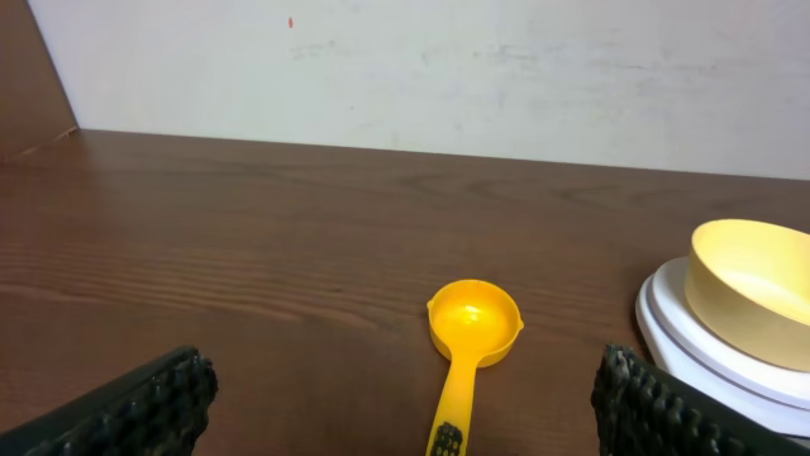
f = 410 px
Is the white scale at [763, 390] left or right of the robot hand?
right

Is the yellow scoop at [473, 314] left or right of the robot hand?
right

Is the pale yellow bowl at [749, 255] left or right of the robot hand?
right

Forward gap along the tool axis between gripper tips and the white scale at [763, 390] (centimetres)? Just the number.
11.0

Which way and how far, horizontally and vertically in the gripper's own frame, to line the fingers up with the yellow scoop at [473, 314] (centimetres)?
right 5.1 and down 12.7

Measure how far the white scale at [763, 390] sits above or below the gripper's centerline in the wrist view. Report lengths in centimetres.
down 12.7

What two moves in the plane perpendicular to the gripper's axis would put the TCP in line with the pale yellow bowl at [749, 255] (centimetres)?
right 26.3 and down 8.4

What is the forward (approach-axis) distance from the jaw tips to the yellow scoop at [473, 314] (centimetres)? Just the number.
18.4

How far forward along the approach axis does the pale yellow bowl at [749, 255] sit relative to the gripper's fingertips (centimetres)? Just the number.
20.2

